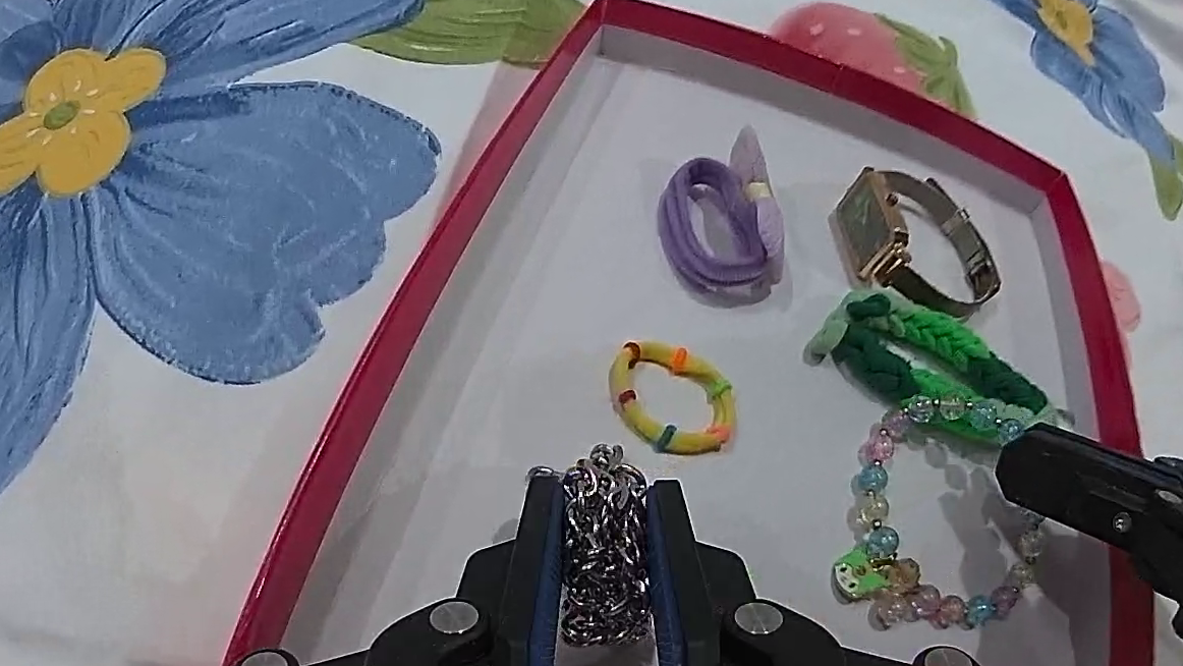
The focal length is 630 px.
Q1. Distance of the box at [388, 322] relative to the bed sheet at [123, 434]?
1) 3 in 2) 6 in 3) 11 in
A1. 1) 3 in

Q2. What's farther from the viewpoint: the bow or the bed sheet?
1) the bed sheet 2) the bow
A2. 2) the bow

